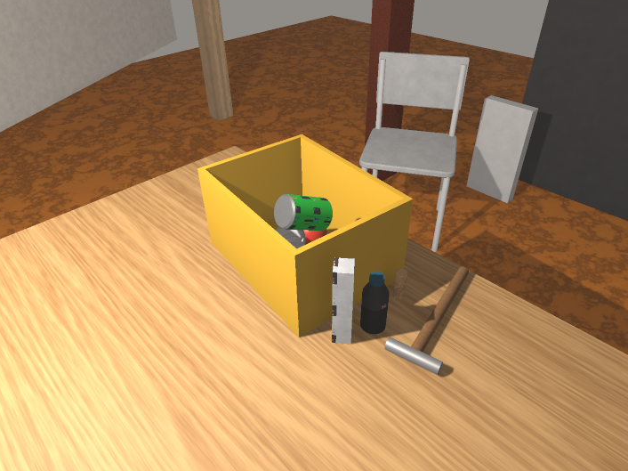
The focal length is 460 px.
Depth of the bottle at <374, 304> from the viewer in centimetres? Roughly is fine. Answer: 91
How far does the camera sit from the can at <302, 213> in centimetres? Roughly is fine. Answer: 95
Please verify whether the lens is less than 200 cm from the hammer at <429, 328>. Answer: Yes.
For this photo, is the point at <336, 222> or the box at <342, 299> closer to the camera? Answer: box at <342, 299>
